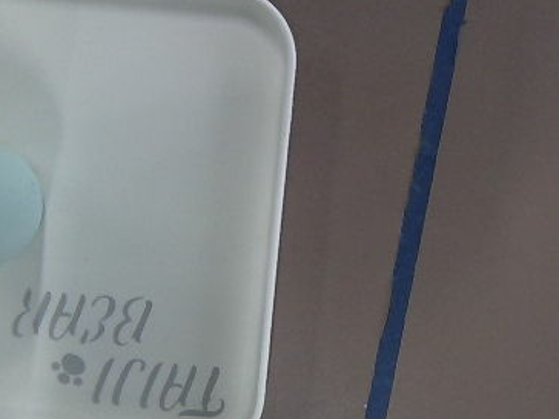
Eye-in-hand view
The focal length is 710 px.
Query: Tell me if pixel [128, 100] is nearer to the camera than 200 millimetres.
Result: no
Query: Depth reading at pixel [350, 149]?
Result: roughly 337 millimetres
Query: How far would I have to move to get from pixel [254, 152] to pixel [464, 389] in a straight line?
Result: roughly 153 millimetres
